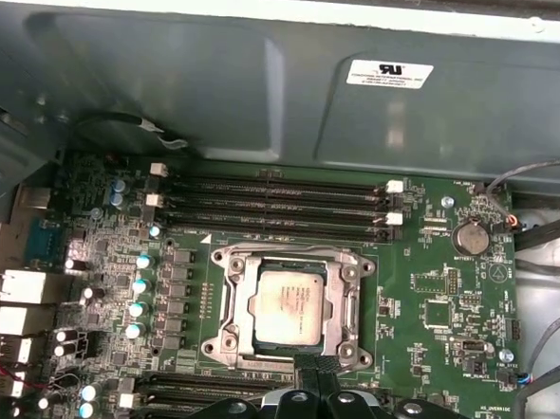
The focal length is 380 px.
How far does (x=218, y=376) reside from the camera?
0.22 meters

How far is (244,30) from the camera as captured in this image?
129 millimetres

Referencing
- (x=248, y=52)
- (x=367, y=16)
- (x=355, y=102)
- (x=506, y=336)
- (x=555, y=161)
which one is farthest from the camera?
(x=506, y=336)

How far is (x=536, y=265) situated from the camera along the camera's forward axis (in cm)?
24.6

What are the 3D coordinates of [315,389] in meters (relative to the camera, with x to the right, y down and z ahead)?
(0.012, 0.059, 0.121)

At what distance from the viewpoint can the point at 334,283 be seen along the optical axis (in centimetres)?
22.7

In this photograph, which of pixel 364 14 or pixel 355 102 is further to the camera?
pixel 355 102

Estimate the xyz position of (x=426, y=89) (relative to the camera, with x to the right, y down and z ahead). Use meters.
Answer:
(0.060, -0.049, 0.152)

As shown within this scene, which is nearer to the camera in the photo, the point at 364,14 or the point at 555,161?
the point at 364,14

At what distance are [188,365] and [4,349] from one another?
0.335 ft

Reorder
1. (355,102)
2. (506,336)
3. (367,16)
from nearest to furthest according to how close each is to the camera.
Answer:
(367,16) < (355,102) < (506,336)

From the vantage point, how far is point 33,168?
0.649 ft

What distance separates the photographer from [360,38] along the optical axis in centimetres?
12.5

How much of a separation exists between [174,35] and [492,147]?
169mm

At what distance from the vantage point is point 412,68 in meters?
0.14

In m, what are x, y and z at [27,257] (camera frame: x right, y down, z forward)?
(-0.152, 0.029, 0.226)

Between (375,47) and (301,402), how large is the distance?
0.12 m

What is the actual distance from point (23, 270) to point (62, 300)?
0.099 ft

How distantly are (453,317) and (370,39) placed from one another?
0.591ft

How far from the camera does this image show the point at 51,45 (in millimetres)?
146

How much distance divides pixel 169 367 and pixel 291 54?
0.618 feet

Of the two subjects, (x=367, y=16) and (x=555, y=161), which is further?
(x=555, y=161)

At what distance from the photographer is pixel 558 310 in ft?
0.80
